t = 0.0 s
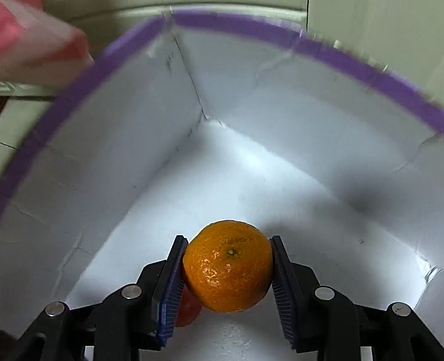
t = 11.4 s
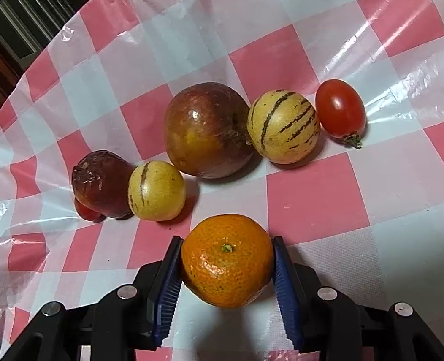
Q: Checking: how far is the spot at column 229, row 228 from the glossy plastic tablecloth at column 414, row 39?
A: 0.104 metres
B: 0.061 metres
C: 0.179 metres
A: C
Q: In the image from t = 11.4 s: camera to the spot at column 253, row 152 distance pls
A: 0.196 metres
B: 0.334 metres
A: A
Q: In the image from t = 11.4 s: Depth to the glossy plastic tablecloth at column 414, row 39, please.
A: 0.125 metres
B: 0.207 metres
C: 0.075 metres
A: A
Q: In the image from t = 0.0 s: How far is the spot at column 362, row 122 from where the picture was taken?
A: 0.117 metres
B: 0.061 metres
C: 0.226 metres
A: A
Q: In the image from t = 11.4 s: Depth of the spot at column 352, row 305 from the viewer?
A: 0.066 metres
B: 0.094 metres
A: A
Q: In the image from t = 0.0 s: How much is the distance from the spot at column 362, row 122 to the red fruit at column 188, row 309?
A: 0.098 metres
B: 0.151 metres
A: B
